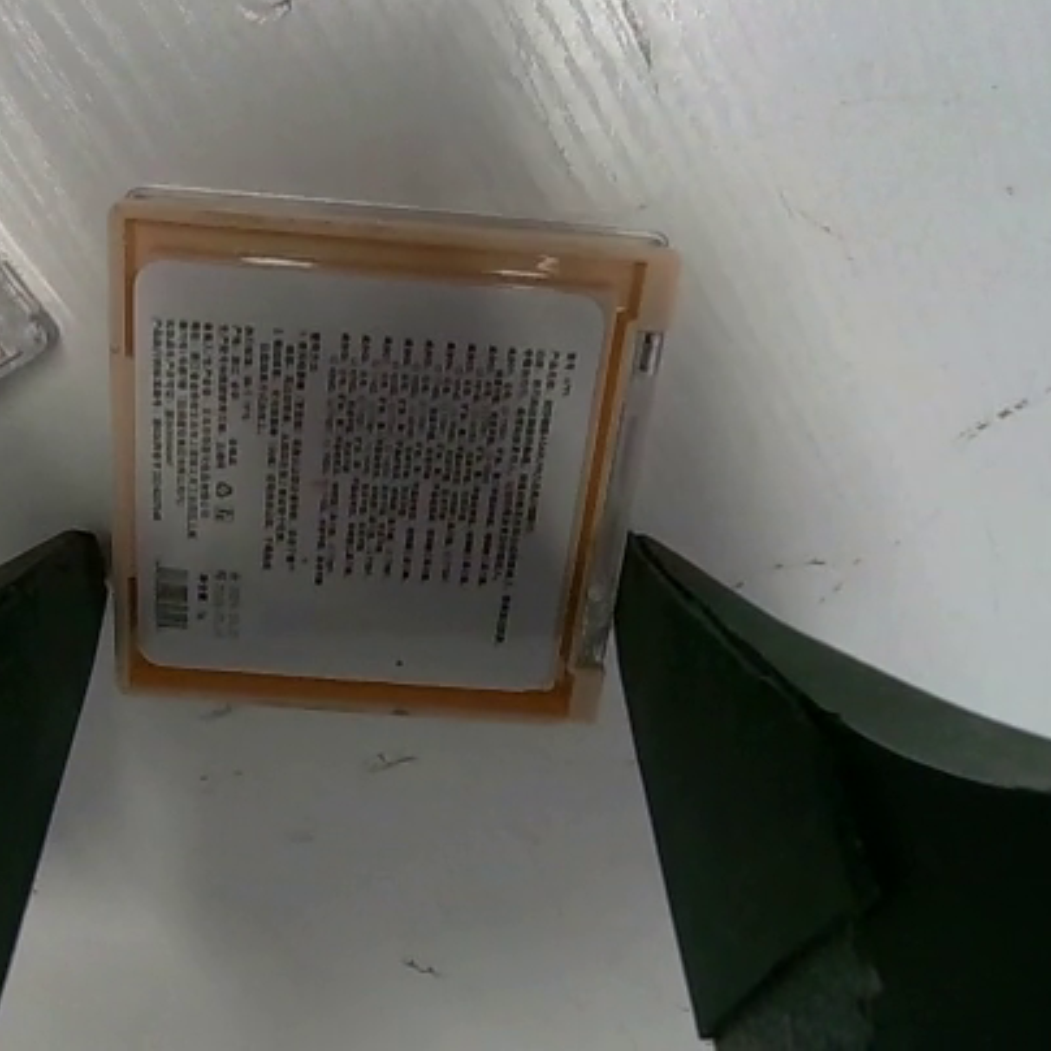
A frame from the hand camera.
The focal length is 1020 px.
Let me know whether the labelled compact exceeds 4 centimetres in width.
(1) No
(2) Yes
2
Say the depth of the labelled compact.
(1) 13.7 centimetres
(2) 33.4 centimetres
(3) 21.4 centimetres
1
